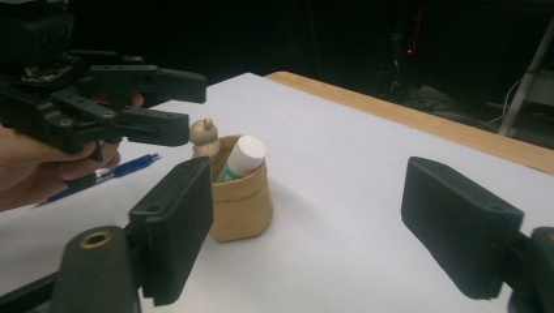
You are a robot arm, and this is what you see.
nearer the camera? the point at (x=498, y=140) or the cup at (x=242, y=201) The cup at (x=242, y=201) is in front.
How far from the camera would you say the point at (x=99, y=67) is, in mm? The depth is 225 mm.
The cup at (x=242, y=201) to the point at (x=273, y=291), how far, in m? roughly 0.078 m
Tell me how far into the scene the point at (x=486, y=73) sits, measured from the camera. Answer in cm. 149.2 cm.
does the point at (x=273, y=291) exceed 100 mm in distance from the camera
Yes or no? Yes.
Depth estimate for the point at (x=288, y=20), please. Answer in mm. About 1349 mm.
